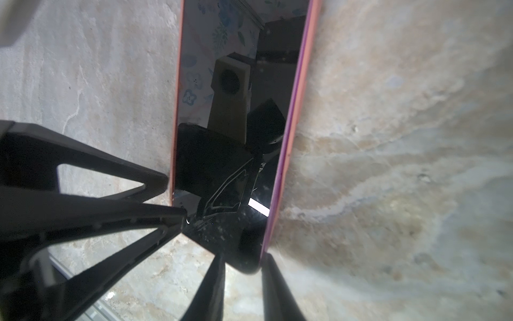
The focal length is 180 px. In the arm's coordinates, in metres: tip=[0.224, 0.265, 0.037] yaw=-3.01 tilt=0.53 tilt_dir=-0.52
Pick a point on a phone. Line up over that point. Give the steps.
Phone: at (246, 44)
Going straight down, the gripper lands at: (251, 247)
Error right in the picture ≈ -0.004 m
Error up in the picture ≈ 0.106 m
Picture right, in the arm's axes = (cos(yaw), sin(yaw)) = (cos(-3.01), sin(-3.01)) = (-0.991, -0.131)
Picture up, in the arm's axes = (-sin(yaw), cos(yaw)) = (0.131, -0.991)
Move = error right × picture right + error up × picture up = -0.004 × (-0.991, -0.131) + 0.106 × (0.131, -0.991) = (0.018, -0.105) m
Target = tip + move = (0.224, 0.265) + (0.018, -0.105) = (0.242, 0.160) m
Length of the move = √(0.018² + (-0.105)²) = 0.107 m
Lined up already (within 0.02 m)? 0.107 ≥ 0.02, so no
